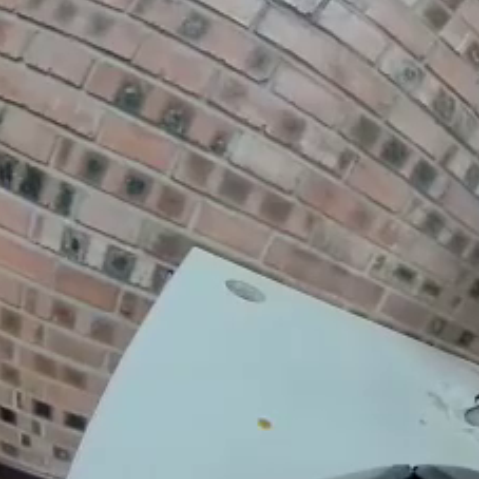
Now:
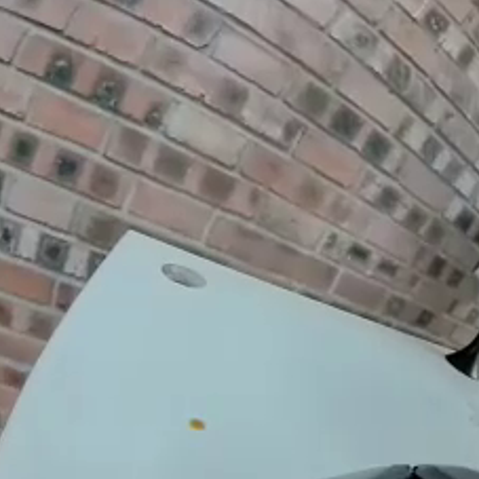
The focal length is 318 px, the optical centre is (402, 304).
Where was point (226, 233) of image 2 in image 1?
[283, 253]
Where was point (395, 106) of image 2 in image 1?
[441, 136]
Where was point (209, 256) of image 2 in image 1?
[267, 273]
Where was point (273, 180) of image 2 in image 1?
[327, 205]
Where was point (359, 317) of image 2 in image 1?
[404, 335]
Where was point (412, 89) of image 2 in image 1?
[456, 120]
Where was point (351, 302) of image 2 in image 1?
[396, 321]
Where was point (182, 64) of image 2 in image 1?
[244, 96]
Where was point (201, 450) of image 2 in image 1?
[268, 446]
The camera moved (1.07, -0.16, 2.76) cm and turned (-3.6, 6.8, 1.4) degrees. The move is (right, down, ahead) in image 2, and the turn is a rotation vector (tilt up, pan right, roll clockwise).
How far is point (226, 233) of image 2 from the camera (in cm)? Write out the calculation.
In image 1: (283, 253)
Lens distortion: too large to triangulate
Depth by eye ≈ 45.4 cm
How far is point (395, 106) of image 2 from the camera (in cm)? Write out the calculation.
In image 1: (441, 136)
Lens distortion: too large to triangulate
Depth by eye ≈ 49.1 cm
